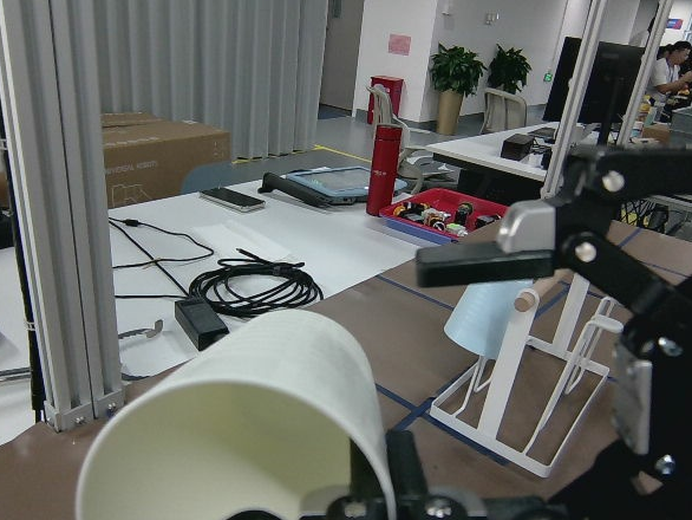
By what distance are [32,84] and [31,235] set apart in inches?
4.49

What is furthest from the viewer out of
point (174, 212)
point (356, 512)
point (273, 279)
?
point (174, 212)

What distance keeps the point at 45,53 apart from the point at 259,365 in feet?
1.170

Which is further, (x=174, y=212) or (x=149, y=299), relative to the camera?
(x=174, y=212)

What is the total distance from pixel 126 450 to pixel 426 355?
1.896ft

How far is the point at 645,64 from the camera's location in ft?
5.586

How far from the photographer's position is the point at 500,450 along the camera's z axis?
0.543 meters

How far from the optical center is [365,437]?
0.127 metres

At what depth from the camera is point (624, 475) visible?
0.173 metres

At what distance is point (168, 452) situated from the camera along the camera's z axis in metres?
0.165

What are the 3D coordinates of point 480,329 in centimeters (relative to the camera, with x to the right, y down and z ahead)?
(13.4, 6.9, 54.7)

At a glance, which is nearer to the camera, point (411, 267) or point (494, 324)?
point (494, 324)

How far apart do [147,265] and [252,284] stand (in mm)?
207

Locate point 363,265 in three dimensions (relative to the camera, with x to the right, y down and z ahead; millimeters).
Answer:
(35, 11, 1109)

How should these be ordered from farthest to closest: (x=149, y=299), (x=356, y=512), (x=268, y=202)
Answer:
1. (x=268, y=202)
2. (x=149, y=299)
3. (x=356, y=512)

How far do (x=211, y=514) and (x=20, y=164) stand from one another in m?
0.337

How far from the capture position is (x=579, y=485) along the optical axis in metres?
0.187

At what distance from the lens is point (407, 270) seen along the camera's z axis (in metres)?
0.929

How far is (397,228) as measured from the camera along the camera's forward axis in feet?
4.259

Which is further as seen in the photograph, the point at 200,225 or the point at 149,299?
the point at 200,225

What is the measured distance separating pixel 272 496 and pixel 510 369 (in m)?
0.377

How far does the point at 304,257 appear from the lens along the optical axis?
111.6cm

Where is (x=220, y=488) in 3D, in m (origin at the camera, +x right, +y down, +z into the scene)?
(-0.041, 0.075, 0.179)
